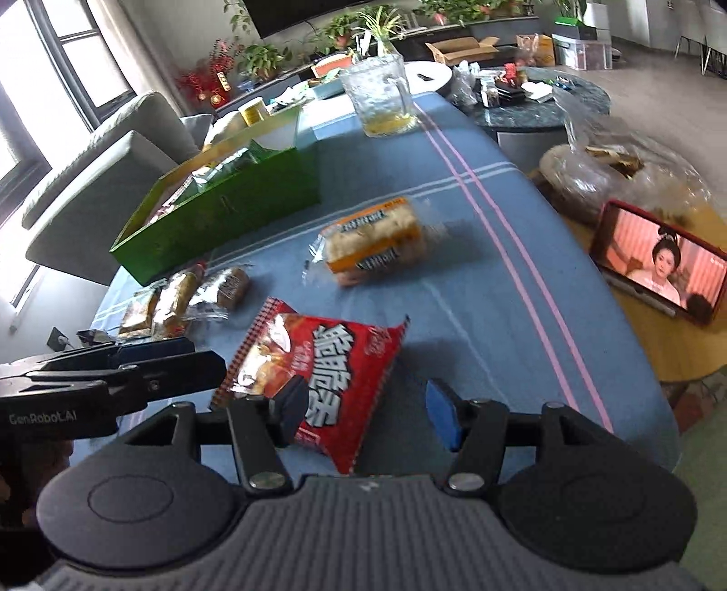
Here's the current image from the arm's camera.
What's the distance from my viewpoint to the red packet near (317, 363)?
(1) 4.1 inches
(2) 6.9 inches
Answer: 2
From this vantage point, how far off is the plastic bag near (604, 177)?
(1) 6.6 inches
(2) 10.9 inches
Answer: 2
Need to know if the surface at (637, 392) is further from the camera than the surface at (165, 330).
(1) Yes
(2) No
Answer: 2
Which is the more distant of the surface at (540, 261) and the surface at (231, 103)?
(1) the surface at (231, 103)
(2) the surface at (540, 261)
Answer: 1
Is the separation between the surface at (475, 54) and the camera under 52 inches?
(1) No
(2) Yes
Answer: 1
